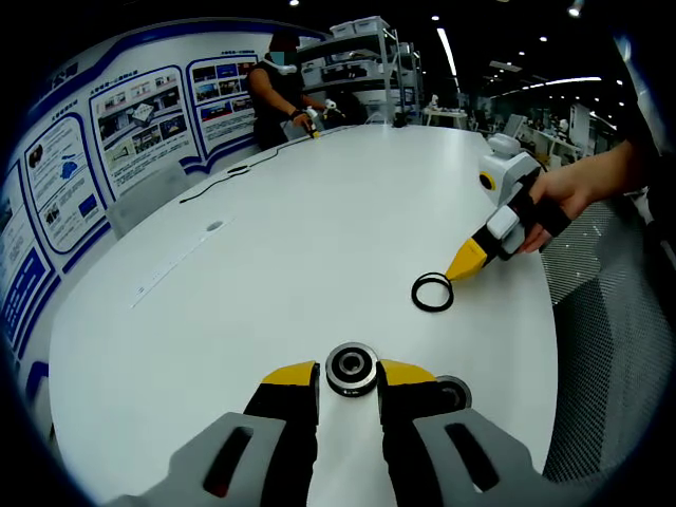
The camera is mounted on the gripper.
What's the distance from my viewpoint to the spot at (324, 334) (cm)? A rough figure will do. Looks like 21 centimeters.
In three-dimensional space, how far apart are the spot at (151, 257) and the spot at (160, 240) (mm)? Approximately 85 millimeters.
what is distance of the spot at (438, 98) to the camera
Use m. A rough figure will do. The depth is 4.08 meters.
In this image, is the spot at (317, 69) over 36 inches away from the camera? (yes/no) Yes.
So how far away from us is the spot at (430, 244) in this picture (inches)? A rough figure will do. About 11 inches from the camera.
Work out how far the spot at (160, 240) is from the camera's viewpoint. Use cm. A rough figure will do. Somewhere near 44 centimeters.
